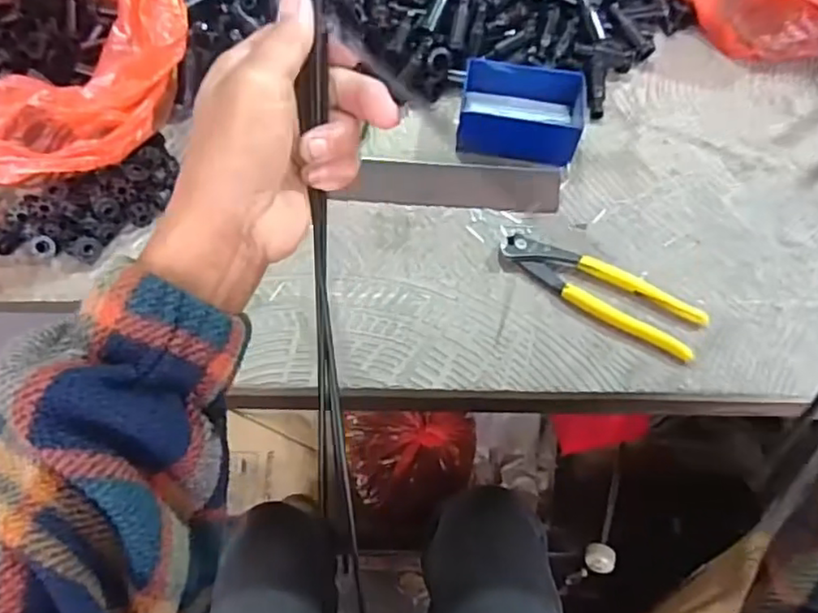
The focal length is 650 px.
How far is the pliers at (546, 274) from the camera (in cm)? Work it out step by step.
Edges: (501, 255), (691, 350)
Physical span across the view ≈ 16.6 cm
Span in pixels = √((691 - 501)² + (350 - 255)²) = 212 px
Depth = focal length × physical span / span in pixels = 650 × 16.6 / 212 = 50.9 cm
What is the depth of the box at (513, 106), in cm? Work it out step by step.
Edges: (460, 103), (585, 122)
Physical span across the view ≈ 11.5 cm
Span in pixels = √((585 - 460)² + (122 - 103)²) = 126 px
Depth = focal length × physical span / span in pixels = 650 × 11.5 / 126 = 59.3 cm
